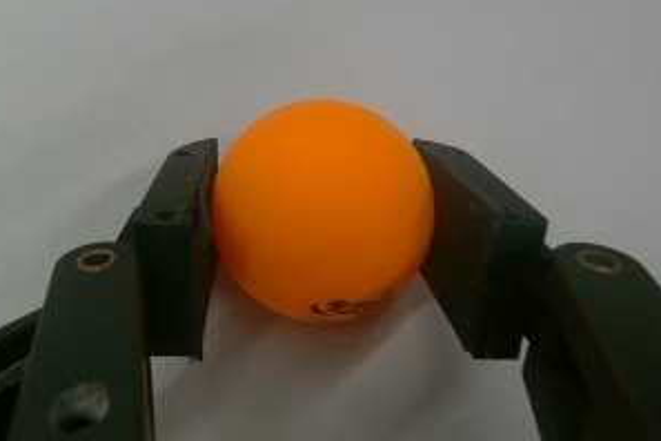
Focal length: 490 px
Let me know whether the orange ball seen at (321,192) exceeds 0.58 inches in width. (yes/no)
Yes
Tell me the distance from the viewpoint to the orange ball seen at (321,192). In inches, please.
2.6 inches
